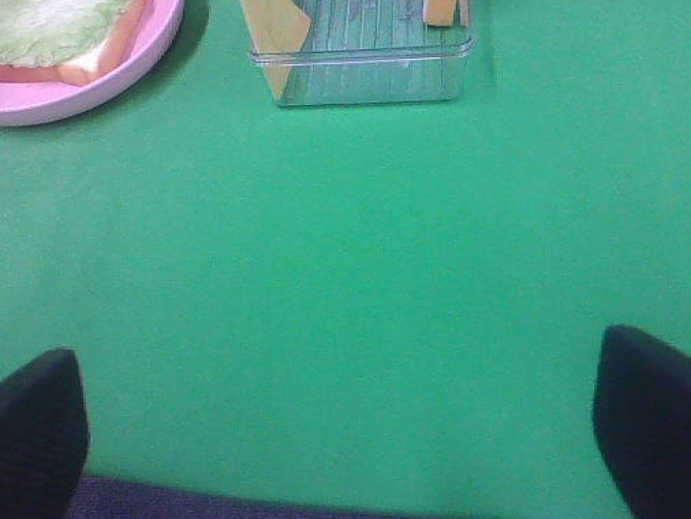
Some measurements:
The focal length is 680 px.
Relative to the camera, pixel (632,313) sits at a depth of 13.7 inches.
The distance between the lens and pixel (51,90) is 18.2 inches.
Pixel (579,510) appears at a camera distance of 12.1 inches.
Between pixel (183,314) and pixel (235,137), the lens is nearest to pixel (183,314).
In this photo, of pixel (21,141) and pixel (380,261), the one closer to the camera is pixel (380,261).
